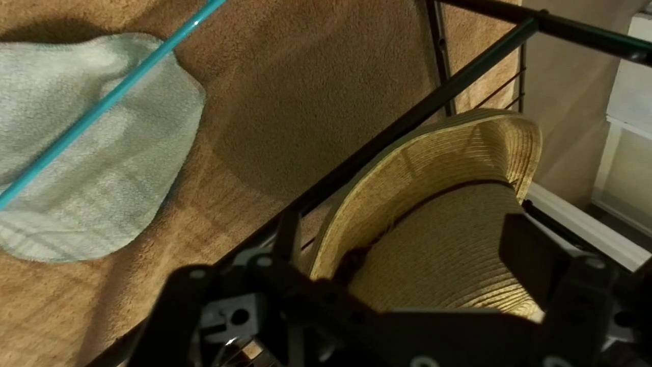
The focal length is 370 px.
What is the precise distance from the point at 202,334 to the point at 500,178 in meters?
0.304

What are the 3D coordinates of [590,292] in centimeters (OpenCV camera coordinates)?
(6.5, 2.7, 9.3)

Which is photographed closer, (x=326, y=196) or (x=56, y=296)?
(x=326, y=196)

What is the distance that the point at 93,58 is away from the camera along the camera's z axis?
255 millimetres

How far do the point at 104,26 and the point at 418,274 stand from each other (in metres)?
0.288

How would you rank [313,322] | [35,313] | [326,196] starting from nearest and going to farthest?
1. [313,322]
2. [326,196]
3. [35,313]

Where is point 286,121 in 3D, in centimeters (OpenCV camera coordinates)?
(-4.3, -6.6, 38.6)

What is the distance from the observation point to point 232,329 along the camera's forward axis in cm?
11.4

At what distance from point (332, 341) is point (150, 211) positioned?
281 mm

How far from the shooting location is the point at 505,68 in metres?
0.520

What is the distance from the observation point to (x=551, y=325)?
80 millimetres

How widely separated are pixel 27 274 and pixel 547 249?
405 millimetres

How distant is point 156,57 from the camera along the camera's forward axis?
0.271m

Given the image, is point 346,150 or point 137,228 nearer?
point 137,228

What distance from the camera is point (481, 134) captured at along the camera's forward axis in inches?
12.96

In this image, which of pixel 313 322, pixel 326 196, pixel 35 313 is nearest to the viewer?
pixel 313 322

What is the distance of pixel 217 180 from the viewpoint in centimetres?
38.4

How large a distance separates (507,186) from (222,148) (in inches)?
10.47

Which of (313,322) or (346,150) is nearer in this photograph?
(313,322)

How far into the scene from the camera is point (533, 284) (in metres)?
0.135

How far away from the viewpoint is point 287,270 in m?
0.111

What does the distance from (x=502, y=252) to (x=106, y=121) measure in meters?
0.276

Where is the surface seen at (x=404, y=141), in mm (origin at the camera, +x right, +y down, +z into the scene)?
(52, -30, 256)
